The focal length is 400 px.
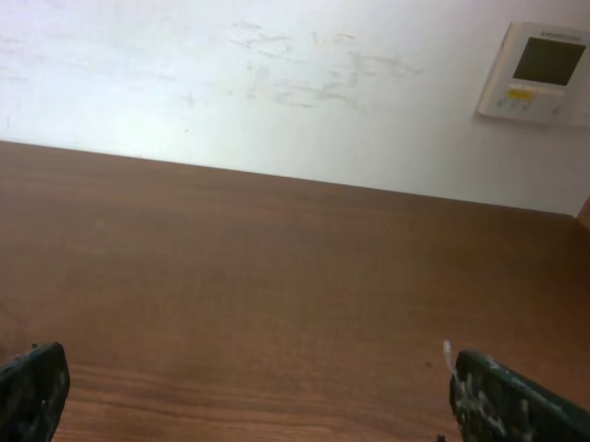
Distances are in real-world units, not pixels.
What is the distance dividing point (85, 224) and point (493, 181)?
1.937 feet

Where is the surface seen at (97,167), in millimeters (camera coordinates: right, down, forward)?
(-280, -76, 544)

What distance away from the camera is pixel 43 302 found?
0.314 metres

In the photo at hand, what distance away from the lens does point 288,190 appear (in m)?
0.588

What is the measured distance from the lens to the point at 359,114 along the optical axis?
59.0cm

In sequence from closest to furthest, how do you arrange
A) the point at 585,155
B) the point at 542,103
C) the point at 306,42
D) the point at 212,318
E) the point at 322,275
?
the point at 212,318 → the point at 322,275 → the point at 306,42 → the point at 542,103 → the point at 585,155

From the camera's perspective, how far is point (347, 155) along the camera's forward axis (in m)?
0.618

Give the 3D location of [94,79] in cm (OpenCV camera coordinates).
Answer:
(-28.4, -20.1, 53.9)

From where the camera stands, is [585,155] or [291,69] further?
[585,155]

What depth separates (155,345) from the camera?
30.0cm

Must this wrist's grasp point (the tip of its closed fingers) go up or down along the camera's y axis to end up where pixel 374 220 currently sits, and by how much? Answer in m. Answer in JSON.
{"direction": "up", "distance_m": 0.035}

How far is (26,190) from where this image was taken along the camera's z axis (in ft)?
1.502

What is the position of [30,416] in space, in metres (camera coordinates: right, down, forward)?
(-0.054, 0.040, 0.076)

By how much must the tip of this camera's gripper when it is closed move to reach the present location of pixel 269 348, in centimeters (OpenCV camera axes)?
(-1.3, 6.8, 22.6)

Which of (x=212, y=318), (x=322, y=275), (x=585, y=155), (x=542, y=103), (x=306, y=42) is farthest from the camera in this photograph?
(x=585, y=155)

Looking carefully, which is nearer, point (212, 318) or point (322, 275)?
point (212, 318)

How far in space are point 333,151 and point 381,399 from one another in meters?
0.395

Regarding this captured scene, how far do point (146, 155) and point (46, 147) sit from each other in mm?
150

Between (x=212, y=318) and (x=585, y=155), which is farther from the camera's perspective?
(x=585, y=155)

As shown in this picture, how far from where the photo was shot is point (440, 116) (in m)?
0.595

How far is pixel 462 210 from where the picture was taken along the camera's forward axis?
2.080 feet

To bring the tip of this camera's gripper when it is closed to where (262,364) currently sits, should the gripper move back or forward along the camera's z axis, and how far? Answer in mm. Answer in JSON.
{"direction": "forward", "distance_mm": 211}

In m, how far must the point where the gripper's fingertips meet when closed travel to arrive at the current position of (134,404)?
0.207

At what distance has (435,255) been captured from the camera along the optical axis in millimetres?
498

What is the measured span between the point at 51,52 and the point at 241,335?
1.565 ft

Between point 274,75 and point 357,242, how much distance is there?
0.261 m

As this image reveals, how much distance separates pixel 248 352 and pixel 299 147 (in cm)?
36.9
